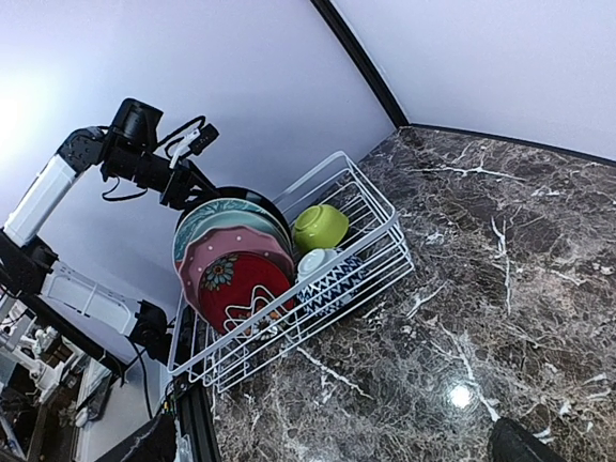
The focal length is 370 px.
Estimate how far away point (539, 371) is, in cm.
31.2
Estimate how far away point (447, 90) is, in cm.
67.2
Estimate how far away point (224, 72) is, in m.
0.73
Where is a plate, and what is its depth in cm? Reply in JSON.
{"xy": [229, 280], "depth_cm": 56.7}
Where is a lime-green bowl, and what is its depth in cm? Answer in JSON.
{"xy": [322, 227], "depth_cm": 62.7}
